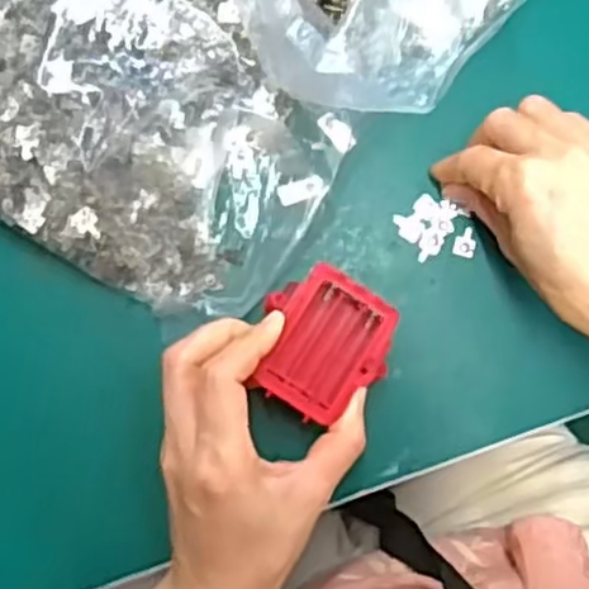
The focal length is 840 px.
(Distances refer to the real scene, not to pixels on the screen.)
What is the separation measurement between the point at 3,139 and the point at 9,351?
0.366 feet

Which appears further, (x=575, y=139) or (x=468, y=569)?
(x=468, y=569)

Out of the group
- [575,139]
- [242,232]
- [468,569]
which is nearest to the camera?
[575,139]

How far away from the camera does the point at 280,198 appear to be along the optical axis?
1.463 feet

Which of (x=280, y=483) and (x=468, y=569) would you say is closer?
(x=280, y=483)

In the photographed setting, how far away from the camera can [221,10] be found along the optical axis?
425mm

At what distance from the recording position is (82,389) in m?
0.452

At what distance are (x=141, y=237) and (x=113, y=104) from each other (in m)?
0.068

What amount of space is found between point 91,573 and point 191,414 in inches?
4.41

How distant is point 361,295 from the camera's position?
0.410m

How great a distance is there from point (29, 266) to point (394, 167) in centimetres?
19.9

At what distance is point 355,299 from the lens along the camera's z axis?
1.344 feet

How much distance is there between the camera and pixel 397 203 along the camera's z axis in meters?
0.454

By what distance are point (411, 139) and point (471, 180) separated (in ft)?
0.222

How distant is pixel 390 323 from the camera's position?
41.4cm

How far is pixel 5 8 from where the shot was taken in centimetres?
40.2

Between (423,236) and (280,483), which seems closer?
(280,483)

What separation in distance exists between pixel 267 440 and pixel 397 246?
120mm

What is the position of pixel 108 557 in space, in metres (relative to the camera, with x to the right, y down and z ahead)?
(-0.090, 0.127, 0.441)

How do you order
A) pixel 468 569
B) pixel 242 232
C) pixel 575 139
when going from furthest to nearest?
pixel 468 569, pixel 242 232, pixel 575 139

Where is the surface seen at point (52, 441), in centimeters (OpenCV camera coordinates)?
(-12.1, 7.2, 45.1)

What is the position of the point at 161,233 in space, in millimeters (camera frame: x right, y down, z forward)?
(-67, -32, 437)

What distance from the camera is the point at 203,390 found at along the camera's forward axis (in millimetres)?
381
